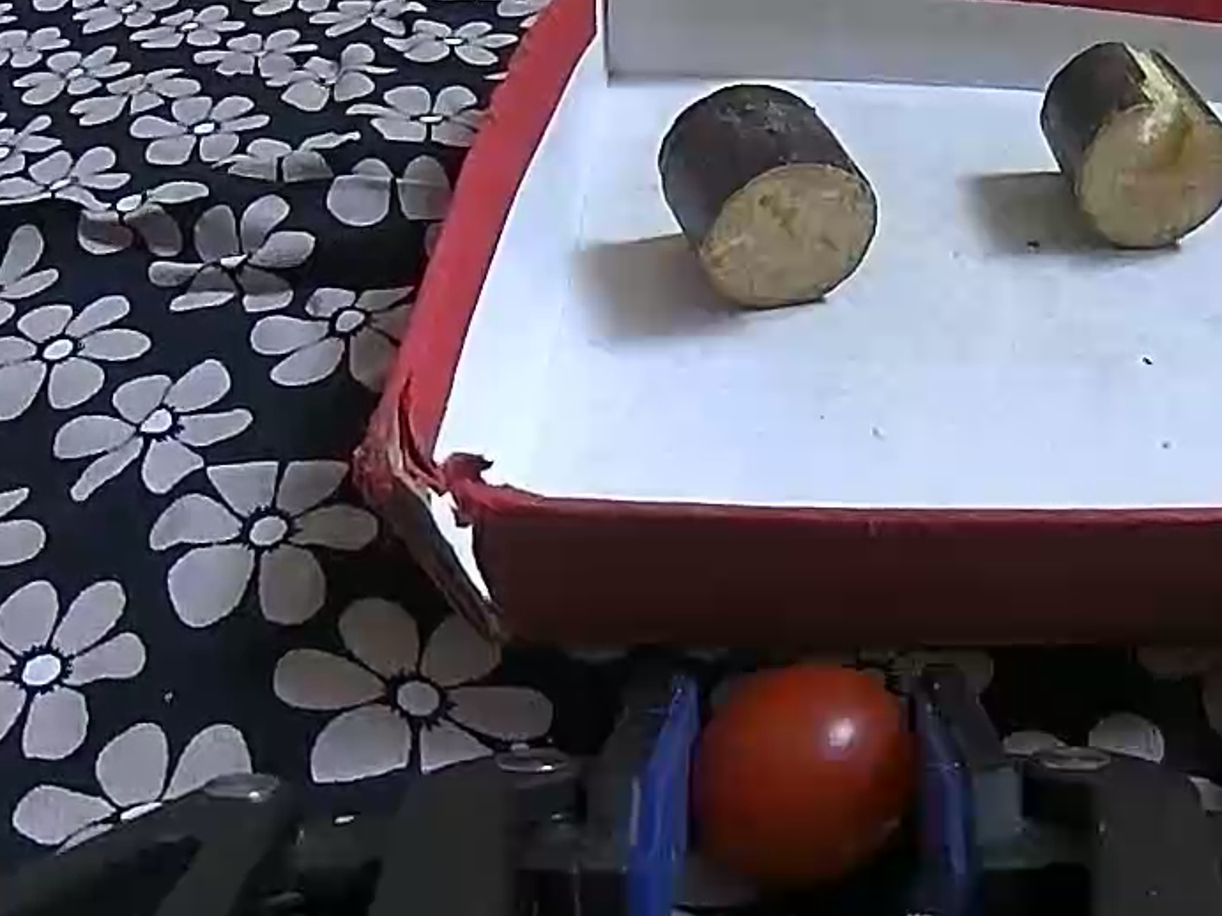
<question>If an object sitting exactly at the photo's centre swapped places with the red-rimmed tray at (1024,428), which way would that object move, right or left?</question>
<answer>right</answer>
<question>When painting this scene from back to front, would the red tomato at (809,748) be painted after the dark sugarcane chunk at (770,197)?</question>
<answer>yes</answer>
